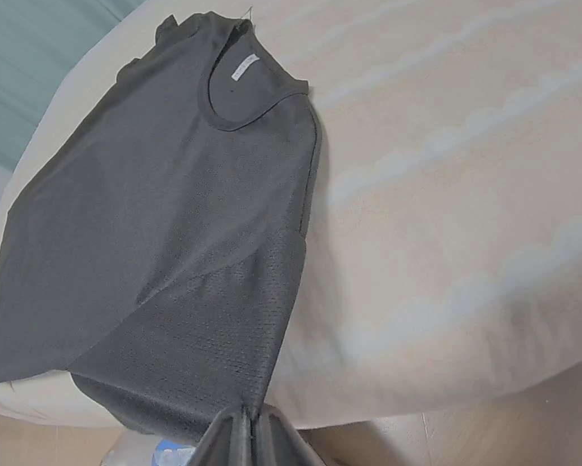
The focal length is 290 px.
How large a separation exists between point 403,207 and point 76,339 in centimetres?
26.1

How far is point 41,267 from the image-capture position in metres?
0.283

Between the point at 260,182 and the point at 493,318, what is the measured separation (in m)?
0.142

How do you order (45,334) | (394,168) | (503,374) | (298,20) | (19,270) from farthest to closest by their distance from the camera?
(19,270)
(298,20)
(45,334)
(394,168)
(503,374)

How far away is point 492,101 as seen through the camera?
0.488 feet

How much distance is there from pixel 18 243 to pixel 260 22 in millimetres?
504

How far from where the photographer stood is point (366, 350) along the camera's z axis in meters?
0.127

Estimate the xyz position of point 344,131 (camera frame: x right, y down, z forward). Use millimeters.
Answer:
(34, -64, 182)

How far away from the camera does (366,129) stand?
17.6 centimetres

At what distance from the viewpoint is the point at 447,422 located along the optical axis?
15.51 inches

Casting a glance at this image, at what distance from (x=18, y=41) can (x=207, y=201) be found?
2.093 m

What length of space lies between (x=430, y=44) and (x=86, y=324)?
13.56 inches

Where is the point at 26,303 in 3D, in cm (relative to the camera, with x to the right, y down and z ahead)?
(-32.9, 8.4, 26.6)

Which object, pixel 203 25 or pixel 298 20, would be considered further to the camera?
pixel 203 25

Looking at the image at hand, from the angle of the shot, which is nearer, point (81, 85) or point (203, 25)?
point (203, 25)

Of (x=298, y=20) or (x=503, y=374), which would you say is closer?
(x=503, y=374)

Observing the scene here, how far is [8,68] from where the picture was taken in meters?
1.184

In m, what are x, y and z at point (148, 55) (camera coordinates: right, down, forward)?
(-0.213, -0.287, 0.390)

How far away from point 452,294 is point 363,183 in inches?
2.88

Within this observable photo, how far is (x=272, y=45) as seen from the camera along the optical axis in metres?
0.265

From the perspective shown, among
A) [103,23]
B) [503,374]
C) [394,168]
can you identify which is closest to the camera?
[503,374]

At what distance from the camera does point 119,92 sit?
383 mm

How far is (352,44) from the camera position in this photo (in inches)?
8.60
